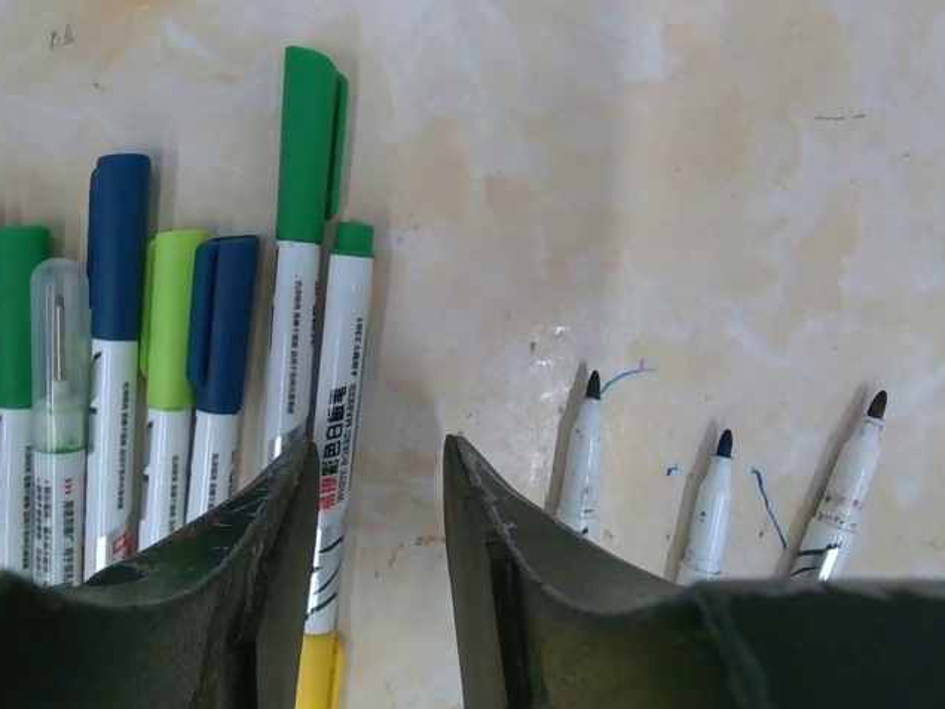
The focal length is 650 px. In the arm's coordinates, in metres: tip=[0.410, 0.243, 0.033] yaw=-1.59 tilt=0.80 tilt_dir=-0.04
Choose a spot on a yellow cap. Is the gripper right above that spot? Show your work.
Yellow cap: at (321, 665)
Spot straight below the gripper: (381, 439)
Gap right in the image ≈ -0.015 m
Gap up in the image ≈ -0.056 m
Image right, in the arm's axes = (cos(yaw), sin(yaw)) = (cos(-1.59), sin(-1.59)) = (-0.019, -1.000)
Image up, in the arm's axes = (-sin(yaw), cos(yaw)) = (1.000, -0.019)
Move = gap right × image right + gap up × image up = -0.015 × (-0.019, -1.000) + (-0.056) × (1.000, -0.019) = (-0.056, 0.016) m
Target = tip + move = (0.410, 0.243) + (-0.056, 0.016) = (0.354, 0.259) m
Distance to move = √((-0.056)² + 0.016²) = 0.058 m
Lined up (within 0.02 m)? 0.058 ≥ 0.02, so no
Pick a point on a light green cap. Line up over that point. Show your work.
Light green cap: at (173, 245)
Spot straight below the gripper: (381, 439)
Gap right in the image ≈ -0.047 m
Gap up in the image ≈ 0.047 m
Image right, in the arm's axes = (cos(yaw), sin(yaw)) = (cos(-1.59), sin(-1.59)) = (-0.019, -1.000)
Image up, in the arm's axes = (-sin(yaw), cos(yaw)) = (1.000, -0.019)
Move = gap right × image right + gap up × image up = -0.047 × (-0.019, -1.000) + 0.047 × (1.000, -0.019) = (0.048, 0.046) m
Target = tip + move = (0.410, 0.243) + (0.048, 0.046) = (0.458, 0.289) m
Distance to move = √(0.048² + 0.046²) = 0.066 m
Lined up before the move (within 0.02 m)? 0.066 ≥ 0.02, so no
